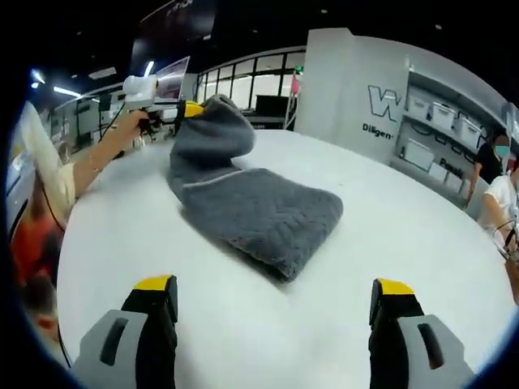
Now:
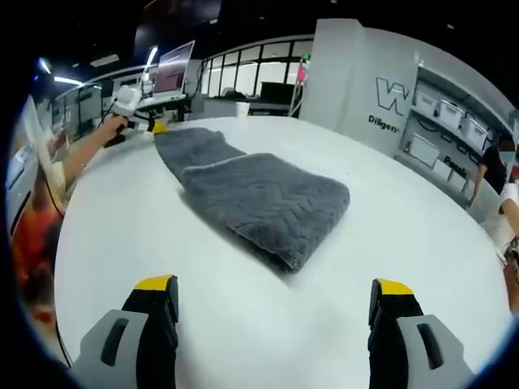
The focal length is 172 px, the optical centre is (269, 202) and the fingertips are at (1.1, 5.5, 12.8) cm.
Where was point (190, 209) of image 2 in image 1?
[189, 224]
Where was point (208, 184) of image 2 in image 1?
[206, 200]
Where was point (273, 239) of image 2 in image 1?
[269, 251]
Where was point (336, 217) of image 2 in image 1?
[329, 227]
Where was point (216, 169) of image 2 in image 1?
[213, 186]
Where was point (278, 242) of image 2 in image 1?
[274, 253]
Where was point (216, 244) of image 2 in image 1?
[215, 256]
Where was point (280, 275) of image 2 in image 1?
[276, 284]
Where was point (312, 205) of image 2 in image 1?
[306, 217]
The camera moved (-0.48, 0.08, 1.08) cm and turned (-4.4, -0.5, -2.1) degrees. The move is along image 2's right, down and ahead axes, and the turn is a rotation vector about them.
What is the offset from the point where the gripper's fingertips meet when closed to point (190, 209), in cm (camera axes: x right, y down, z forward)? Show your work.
Match in image 1: (189, 224)
Lens distortion: small
Corrected for the turn = (189, 224) rotated by (4.4, 0.5, 2.1) degrees = (191, 208)
Parallax in x = 191 - 190 = 1 px, too small to triangulate
Depth by eye ≈ 22.0 cm
Right of the camera ≈ -10.8 cm
Down from the camera ≈ 1.0 cm
From the fingertips = (right, down, depth) - fingertips = (-10.8, 1.0, 22.0) - (1.1, 5.5, 12.8) = (-11.9, -4.5, 9.2) cm
Would closing now pinch that exact spot? no
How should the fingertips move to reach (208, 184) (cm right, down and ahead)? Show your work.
Match in image 1: (206, 200)
Lens distortion: small
Corrected for the turn = (206, 200) rotated by (4.4, 0.5, 2.1) degrees = (208, 184)
Parallax in x = 208 - 208 = 0 px, too small to triangulate
Depth by eye ≈ 23.1 cm
Right of the camera ≈ -8.6 cm
Down from the camera ≈ -2.5 cm
From the fingertips = (right, down, depth) - fingertips = (-8.6, -2.5, 23.1) - (1.1, 5.5, 12.8) = (-9.7, -8.0, 10.3) cm
Would closing now pinch that exact spot? no
